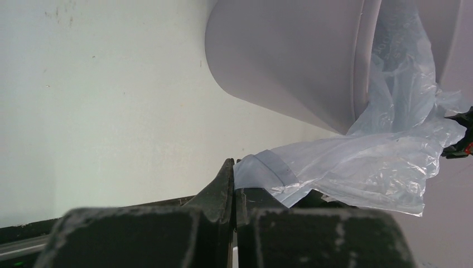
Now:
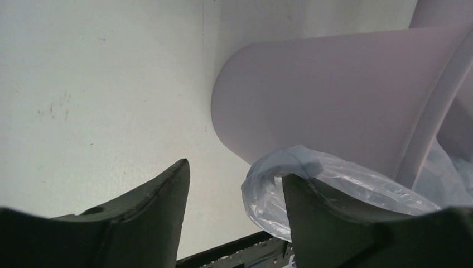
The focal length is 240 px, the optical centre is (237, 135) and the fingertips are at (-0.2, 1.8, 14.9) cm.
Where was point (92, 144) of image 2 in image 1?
[94, 56]
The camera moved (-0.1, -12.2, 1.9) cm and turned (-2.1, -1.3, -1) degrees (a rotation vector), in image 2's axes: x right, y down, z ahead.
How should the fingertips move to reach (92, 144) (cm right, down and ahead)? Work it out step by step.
In image 1: (94, 56)
Lens distortion: small
Without the rotation = (94, 56) rotated by (2.1, 1.3, 1) degrees = (101, 45)
Shift in y = 45 - 144 = -99 px
Pixels from centre = 45 - 135 = -90 px
Depth = (focal length · move down - pixels from centre · move ahead) / shift = (240 · (-12.2) - (-90) · 1.9) / (-99) = (-2928 - (-171)) / (-99) = -2757 / (-99) = 27.8 cm
Right of the camera ≈ -16.9 cm
Down from the camera ≈ 1.1 cm
Offset = (right, down, depth) - fingertips = (-16.9, 1.1, 27.8) - (-0.2, 1.8, 14.9) = (-16.7, -0.7, 12.9) cm
Between the fingers? no
